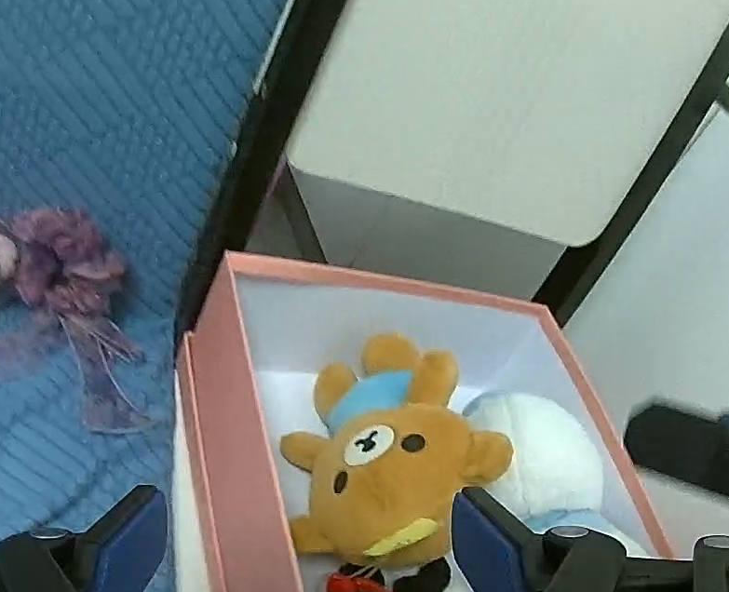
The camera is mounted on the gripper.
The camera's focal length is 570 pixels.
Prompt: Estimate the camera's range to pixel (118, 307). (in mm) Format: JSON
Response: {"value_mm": 452}

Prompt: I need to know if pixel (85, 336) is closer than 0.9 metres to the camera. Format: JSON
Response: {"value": true}

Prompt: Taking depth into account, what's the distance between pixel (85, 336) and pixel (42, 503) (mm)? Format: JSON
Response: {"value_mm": 149}

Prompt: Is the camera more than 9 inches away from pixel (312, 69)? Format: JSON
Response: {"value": true}

